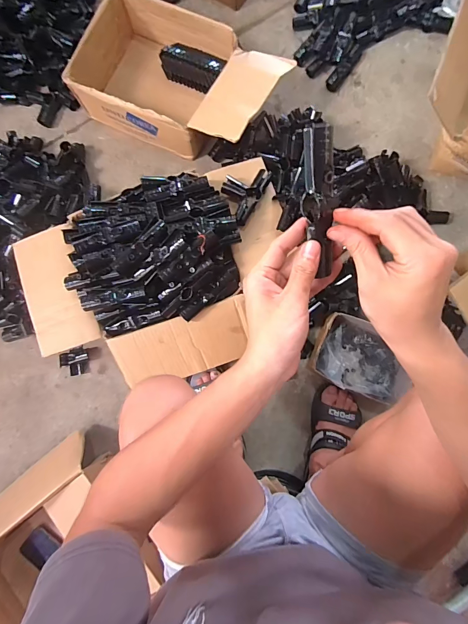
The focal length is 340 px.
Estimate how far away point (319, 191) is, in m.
0.300
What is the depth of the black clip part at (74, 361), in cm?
83.2
